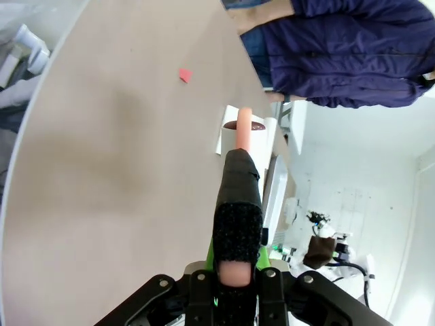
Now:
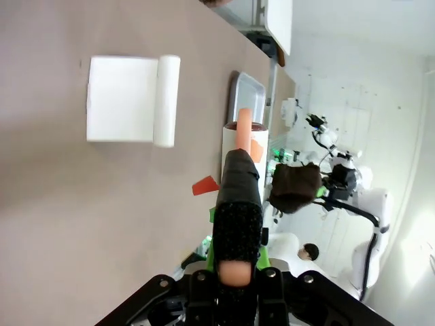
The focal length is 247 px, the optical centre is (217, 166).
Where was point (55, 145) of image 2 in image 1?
[204, 145]
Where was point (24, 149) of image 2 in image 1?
[193, 135]
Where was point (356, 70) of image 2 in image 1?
[353, 175]
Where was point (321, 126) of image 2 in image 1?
[320, 222]
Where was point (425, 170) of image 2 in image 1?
[416, 262]
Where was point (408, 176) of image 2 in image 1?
[400, 271]
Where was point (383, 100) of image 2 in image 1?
[376, 202]
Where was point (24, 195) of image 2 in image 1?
[183, 164]
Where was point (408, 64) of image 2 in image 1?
[401, 166]
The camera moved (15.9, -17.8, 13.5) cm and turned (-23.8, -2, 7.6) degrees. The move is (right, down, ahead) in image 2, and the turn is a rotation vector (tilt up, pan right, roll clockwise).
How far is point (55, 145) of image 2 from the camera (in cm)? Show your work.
Same point in image 1: (204, 145)
Lens distortion: too large to triangulate
Depth by eye ~ 23.7 cm
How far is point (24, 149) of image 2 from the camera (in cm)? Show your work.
Same point in image 1: (193, 135)
Lens distortion: too large to triangulate
Depth by eye ~ 20.1 cm
